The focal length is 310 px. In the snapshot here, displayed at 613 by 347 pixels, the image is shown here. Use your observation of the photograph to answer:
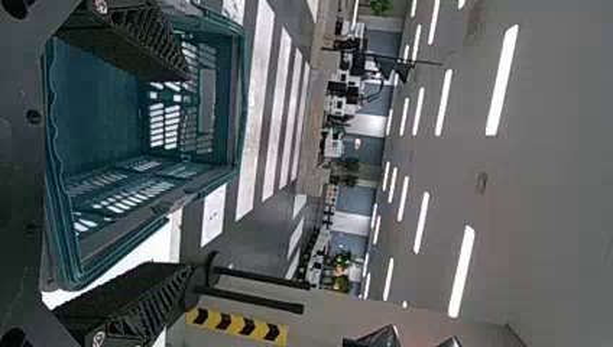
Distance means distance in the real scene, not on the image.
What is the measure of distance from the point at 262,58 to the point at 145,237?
129.04 inches

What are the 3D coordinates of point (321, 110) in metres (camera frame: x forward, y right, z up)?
(7.542, 0.360, 1.476)

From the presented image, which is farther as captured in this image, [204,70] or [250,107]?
[250,107]

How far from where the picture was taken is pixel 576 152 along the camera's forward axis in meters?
2.300

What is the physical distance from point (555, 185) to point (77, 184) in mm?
3089

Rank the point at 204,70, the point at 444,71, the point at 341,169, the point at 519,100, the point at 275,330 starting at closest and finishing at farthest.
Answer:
the point at 204,70 < the point at 275,330 < the point at 519,100 < the point at 444,71 < the point at 341,169

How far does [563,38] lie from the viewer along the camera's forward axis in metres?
2.660

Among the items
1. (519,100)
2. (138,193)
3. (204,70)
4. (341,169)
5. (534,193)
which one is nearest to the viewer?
(138,193)

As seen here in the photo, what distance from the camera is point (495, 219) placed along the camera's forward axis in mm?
3354

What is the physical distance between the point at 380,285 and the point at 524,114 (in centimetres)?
782.9

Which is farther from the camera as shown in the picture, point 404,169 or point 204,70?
point 404,169

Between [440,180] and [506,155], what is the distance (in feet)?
7.515

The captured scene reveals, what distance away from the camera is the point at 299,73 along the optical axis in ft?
17.268

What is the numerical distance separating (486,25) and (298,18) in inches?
106.76

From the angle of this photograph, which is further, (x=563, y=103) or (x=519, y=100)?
(x=519, y=100)

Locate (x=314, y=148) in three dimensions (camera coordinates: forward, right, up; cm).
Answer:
(734.3, 18.2, 55.6)

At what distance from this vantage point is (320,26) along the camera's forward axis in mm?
6123

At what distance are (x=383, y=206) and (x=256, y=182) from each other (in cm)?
907.0

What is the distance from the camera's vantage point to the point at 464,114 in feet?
15.728

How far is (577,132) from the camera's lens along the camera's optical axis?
2321 millimetres

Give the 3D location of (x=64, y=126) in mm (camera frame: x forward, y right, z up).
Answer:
(333, -260, 49)

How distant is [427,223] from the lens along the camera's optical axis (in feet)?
19.607

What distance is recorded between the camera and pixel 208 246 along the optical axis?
2.674 m
